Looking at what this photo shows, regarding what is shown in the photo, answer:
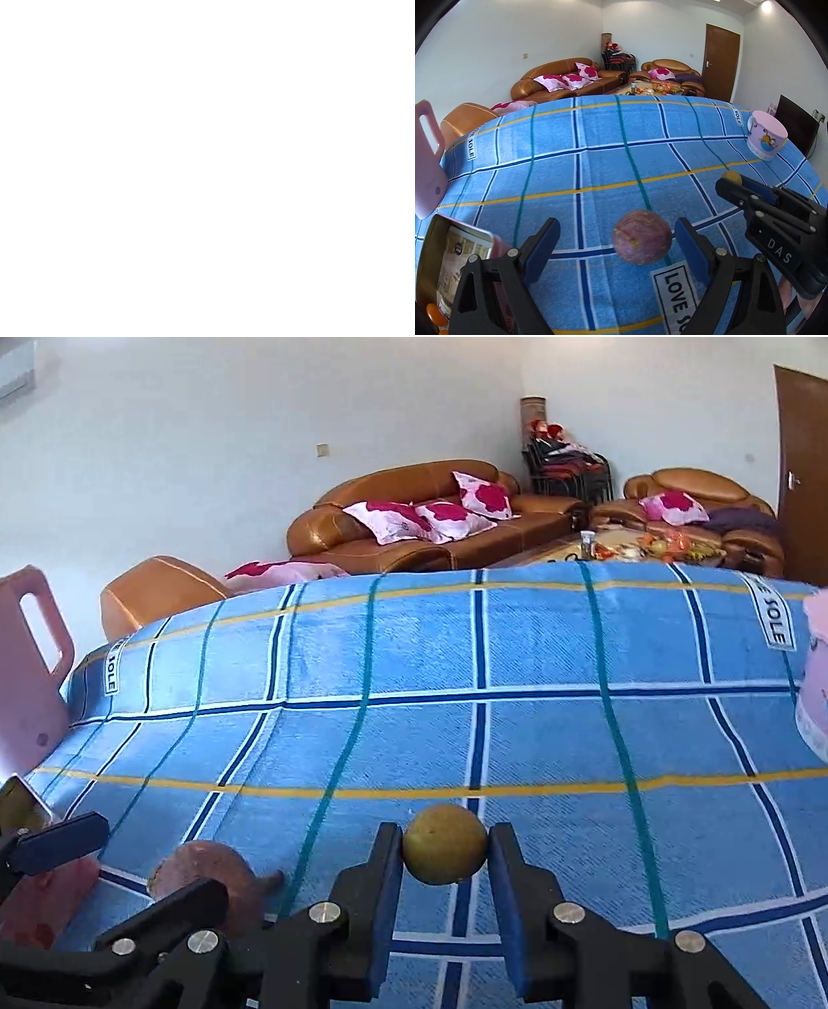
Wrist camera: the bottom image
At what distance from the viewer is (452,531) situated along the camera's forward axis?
89.75 inches

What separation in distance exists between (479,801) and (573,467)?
3737 mm

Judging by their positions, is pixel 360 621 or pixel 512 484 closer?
pixel 360 621

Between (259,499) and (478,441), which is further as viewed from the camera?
(478,441)

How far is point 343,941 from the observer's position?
0.067m

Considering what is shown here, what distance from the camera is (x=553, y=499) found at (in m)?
3.038

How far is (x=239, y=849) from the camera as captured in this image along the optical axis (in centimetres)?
18.3

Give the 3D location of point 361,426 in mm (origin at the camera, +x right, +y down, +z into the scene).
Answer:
(-393, -1764, 2499)

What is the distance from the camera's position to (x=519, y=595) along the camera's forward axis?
0.878 ft

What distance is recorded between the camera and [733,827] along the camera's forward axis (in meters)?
0.136

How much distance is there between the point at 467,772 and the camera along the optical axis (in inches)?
8.02

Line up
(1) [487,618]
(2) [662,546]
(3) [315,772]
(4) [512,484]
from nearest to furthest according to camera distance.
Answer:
(3) [315,772], (1) [487,618], (2) [662,546], (4) [512,484]

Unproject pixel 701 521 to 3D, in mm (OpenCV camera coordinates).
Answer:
(2083, -1226, 2329)

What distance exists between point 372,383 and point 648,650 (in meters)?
3.099

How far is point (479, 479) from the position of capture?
297.8 centimetres

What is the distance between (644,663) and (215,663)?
1.074 ft

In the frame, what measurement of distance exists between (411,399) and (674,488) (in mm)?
2227

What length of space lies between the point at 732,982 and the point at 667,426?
4.194 metres

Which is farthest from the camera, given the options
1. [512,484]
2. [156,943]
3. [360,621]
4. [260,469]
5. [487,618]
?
[512,484]

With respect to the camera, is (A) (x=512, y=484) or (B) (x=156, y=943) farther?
(A) (x=512, y=484)

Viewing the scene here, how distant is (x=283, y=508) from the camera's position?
2.321m

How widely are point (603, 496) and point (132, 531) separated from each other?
146.62 inches

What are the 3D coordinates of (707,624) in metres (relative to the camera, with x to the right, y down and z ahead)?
(0.201, -0.042, 0.228)
